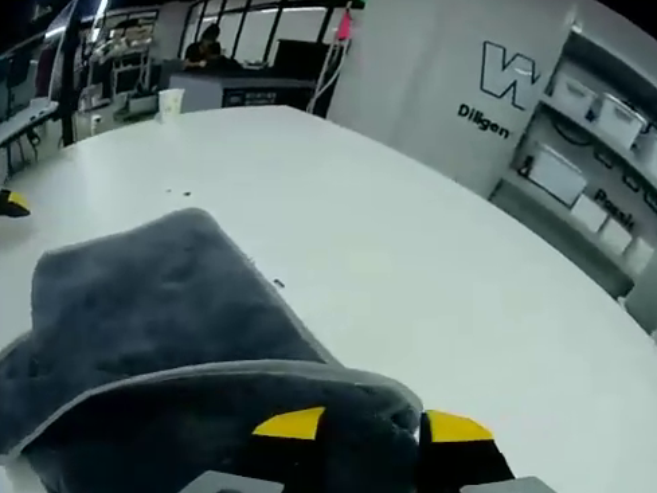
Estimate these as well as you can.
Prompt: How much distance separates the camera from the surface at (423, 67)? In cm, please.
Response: Roughly 195.1 cm.

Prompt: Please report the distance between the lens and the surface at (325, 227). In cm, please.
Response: Close to 35.4 cm.

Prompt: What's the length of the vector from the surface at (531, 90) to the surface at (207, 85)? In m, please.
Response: Straight line: 2.487 m.

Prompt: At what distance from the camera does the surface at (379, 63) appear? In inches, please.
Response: That's 82.6 in.

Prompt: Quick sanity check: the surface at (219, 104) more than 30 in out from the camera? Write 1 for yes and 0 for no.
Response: 1

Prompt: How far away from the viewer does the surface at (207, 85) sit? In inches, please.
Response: Looks like 72.8 in.

